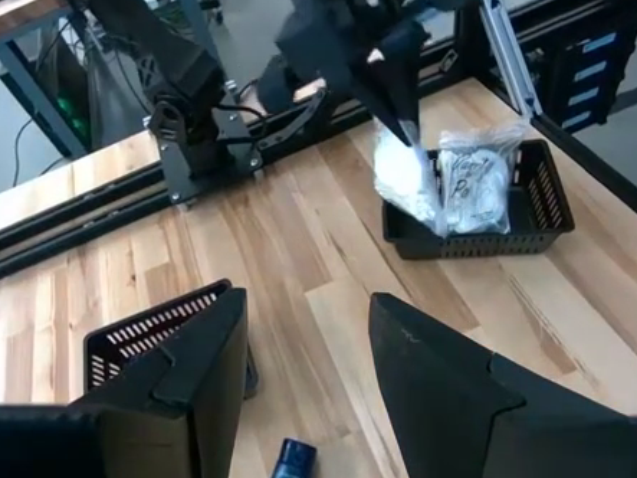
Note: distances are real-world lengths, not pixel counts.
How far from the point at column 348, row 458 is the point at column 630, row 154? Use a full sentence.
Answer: The distance from the point at column 630, row 154 to the point at column 348, row 458 is 64.8 inches.
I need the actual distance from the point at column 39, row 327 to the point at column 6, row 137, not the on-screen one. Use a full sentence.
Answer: The straight-line distance between the point at column 39, row 327 and the point at column 6, row 137 is 100.4 inches.
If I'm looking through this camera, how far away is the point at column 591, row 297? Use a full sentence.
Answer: In this image, the depth of the point at column 591, row 297 is roughly 16.9 inches.
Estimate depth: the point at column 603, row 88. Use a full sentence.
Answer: In camera coordinates, the point at column 603, row 88 has a depth of 28.7 inches.
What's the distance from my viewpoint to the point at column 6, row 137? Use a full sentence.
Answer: Seen from the camera, the point at column 6, row 137 lies at a depth of 97.8 inches.
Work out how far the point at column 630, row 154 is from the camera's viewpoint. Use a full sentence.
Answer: The distance from the camera to the point at column 630, row 154 is 63.9 inches.
